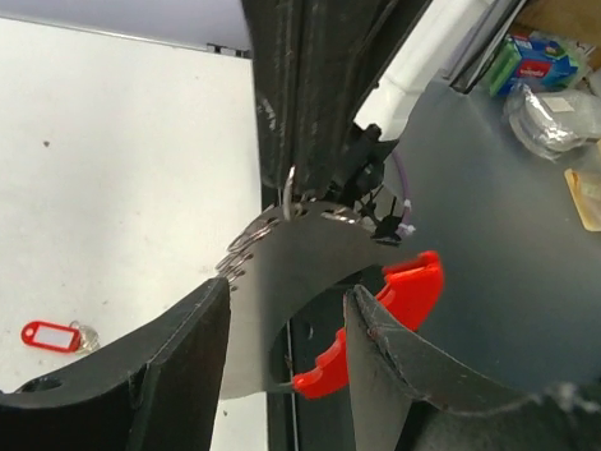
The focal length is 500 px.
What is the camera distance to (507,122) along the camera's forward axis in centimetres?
76.8

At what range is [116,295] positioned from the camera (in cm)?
46.1

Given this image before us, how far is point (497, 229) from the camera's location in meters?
0.639

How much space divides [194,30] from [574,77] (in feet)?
1.901

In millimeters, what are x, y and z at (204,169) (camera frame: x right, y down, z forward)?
(-108, -63, 569)

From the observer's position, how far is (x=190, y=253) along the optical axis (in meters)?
0.505

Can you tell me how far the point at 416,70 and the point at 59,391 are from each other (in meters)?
0.391

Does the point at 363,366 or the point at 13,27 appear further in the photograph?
the point at 13,27

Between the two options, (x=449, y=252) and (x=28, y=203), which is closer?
(x=28, y=203)

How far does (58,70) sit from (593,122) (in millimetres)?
722

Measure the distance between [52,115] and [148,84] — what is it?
0.391ft

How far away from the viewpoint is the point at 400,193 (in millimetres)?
629

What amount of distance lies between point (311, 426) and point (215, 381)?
345 mm

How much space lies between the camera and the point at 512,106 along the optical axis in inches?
29.55

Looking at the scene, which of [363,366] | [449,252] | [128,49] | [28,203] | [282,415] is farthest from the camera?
[128,49]

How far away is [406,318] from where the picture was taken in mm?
205

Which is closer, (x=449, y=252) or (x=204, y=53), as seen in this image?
(x=449, y=252)

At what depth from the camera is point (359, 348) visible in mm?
112

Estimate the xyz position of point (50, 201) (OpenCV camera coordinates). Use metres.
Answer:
(-0.248, -0.024, 0.496)

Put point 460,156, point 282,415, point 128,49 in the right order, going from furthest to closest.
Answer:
point 460,156 → point 128,49 → point 282,415

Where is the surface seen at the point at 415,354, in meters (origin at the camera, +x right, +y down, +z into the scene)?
(0.021, 0.023, 0.090)

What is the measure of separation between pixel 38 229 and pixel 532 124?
0.643 meters

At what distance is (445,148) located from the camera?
698 millimetres
